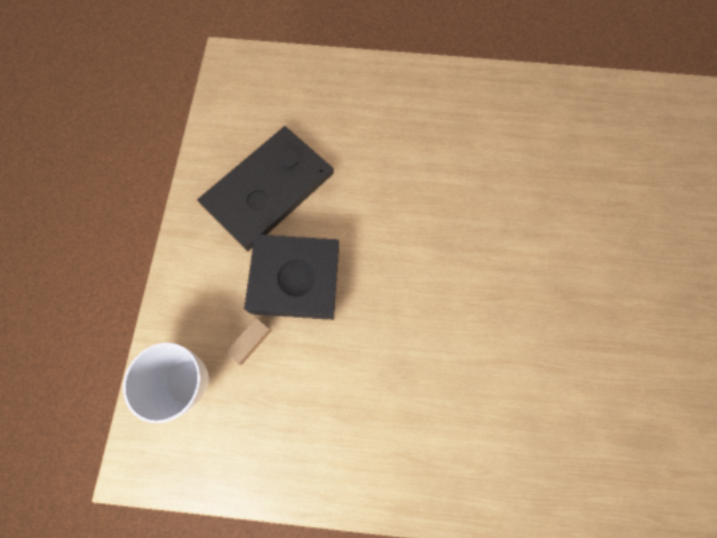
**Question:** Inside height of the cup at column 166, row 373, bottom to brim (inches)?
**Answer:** Approx. 3.4in

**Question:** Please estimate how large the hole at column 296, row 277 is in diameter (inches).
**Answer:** Approx. 2.1in

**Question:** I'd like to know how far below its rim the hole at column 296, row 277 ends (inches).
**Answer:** Approx. 0.4in

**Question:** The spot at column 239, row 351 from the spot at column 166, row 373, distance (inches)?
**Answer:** Approx. 4.2in

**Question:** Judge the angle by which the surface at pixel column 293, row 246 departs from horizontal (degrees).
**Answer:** Approx. 0 deg

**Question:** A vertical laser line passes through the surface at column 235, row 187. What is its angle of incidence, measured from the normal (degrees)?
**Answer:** Approx. 0 deg

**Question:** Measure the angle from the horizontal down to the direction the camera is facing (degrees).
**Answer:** Approx. 75 deg

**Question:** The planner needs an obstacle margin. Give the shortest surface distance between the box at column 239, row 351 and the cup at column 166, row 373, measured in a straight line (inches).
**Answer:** Approx. 1.2in

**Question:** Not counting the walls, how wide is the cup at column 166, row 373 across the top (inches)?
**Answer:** Approx. 3.3in

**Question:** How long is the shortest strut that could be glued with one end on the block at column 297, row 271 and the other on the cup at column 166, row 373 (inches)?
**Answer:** Approx. 3.2in

